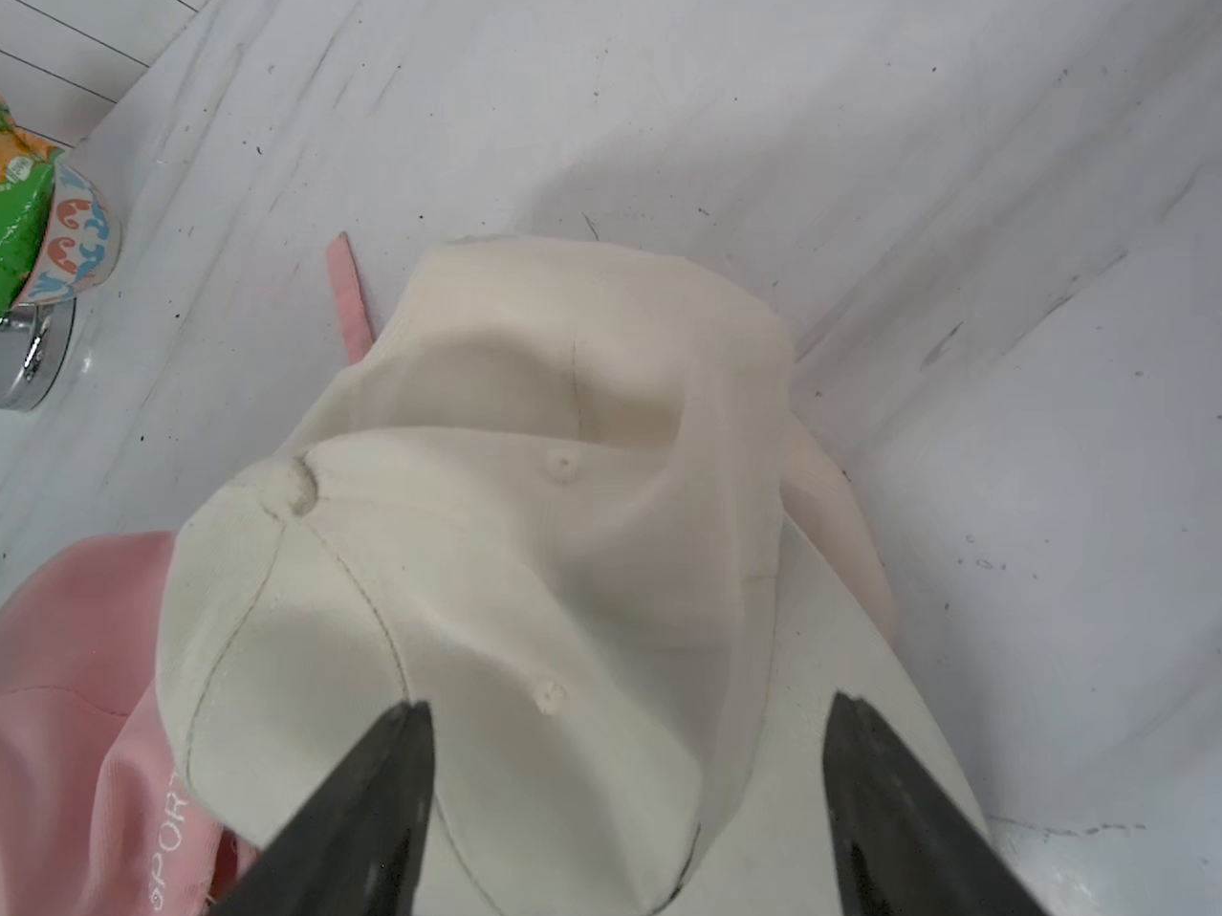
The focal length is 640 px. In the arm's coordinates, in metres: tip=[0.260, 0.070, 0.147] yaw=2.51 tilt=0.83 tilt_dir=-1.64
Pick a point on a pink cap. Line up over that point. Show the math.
Pink cap: at (96, 846)
Going straight down, the gripper lands at: (839, 619)
Error right in the image ≈ -0.222 m
Error up in the image ≈ -0.074 m
Image right, in the arm's axes = (cos(yaw), sin(yaw)) = (cos(2.51), sin(2.51)) = (-0.807, 0.590)
Image up, in the arm's axes = (-sin(yaw), cos(yaw)) = (-0.590, -0.807)
Move = error right · image right + error up · image up = -0.222 · (-0.807, 0.590) + (-0.074) · (-0.590, -0.807) = (0.223, -0.071) m
Goal = tip + move = (0.260, 0.070) + (0.223, -0.071) = (0.483, -0.001) m
Length of the move = √(0.223² + (-0.071)²) = 0.234 m
Lined up already (within 0.02 m)? 0.234 ≥ 0.02, so no
